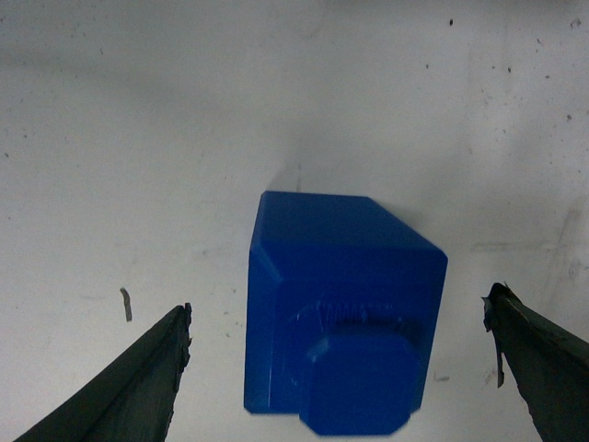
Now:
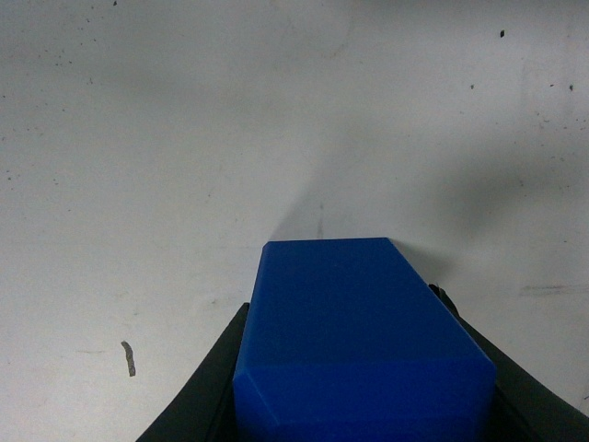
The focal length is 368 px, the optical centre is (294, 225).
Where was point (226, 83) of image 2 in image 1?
[219, 57]
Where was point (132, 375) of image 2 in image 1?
[128, 320]
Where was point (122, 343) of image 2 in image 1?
[121, 289]
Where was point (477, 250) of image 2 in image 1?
[434, 209]
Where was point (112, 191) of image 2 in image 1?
[117, 149]
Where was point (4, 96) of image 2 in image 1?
[24, 62]
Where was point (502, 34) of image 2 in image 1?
[451, 22]
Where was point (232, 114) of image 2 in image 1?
[223, 84]
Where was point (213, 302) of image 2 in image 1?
[204, 252]
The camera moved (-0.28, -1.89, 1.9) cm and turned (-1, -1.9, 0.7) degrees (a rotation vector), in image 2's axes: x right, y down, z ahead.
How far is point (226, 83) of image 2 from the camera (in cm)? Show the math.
In image 1: (219, 57)
Lens distortion: small
With the camera's turn undone = (219, 57) rotated by (1, 1.9, -0.7) degrees = (229, 51)
Shift in y = 51 − 83 = -32 px
Pixels from centre = 51 − 225 = -174 px
Depth = (focal length × move down − pixels from centre × move ahead) / shift = (368 × (-1.89) − (-174) × 1.9) / (-32) = (-695.52 − (-330.6)) / (-32) = -364.92 / (-32) = 11.4 cm
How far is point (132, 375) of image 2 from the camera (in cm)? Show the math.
In image 1: (128, 320)
Lens distortion: small
With the camera's turn undone = (128, 320) rotated by (1, 1.9, -0.7) degrees = (144, 314)
Shift in y = 314 − 375 = -61 px
Pixels from centre = 314 − 225 = 89 px
Depth = (focal length × move down − pixels from centre × move ahead) / shift = (368 × (-1.89) − 89 × 1.9) / (-61) = (-695.52 − 169.1) / (-61) = -864.62 / (-61) = 14.2 cm
